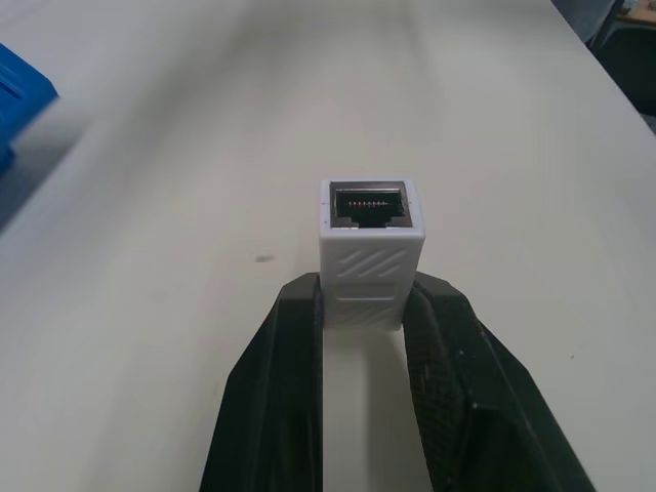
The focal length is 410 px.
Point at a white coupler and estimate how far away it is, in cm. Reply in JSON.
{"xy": [369, 247], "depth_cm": 8.1}
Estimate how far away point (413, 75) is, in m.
0.219
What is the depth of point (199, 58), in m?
0.234
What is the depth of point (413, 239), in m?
0.079
